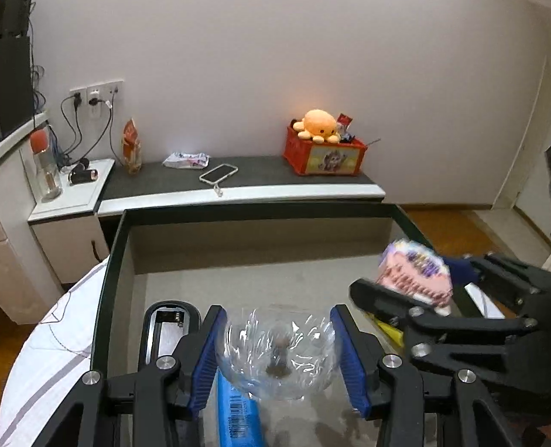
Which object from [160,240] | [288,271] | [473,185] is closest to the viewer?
[160,240]

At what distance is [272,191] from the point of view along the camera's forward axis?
96.0 cm

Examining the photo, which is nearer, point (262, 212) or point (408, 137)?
point (262, 212)

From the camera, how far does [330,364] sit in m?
0.091

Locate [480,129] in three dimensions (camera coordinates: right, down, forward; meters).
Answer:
(1.626, -0.791, 1.531)

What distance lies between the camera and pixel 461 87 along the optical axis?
125.8 centimetres

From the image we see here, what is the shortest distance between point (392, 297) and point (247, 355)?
0.076 meters

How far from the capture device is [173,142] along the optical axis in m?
1.037

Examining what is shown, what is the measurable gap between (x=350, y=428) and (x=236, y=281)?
152 mm

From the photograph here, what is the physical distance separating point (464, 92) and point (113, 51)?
1995 mm

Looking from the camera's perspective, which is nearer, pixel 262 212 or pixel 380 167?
pixel 262 212

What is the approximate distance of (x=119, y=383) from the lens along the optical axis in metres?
0.058

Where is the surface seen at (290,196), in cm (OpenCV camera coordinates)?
(5.4, -9.7, 94.7)

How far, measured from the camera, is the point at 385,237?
0.916 feet

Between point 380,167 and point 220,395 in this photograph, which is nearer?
point 220,395

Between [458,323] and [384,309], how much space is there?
0.039 meters

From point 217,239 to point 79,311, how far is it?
144mm

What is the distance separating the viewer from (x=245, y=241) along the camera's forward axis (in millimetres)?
239

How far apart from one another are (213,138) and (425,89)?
1.222 m

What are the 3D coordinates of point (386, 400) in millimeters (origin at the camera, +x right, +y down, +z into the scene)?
(30, 48, 55)

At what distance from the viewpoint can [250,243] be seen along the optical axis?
24.1 cm

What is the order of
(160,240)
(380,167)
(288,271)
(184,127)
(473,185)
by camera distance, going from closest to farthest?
(160,240)
(288,271)
(184,127)
(380,167)
(473,185)

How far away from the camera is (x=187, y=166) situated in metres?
1.019
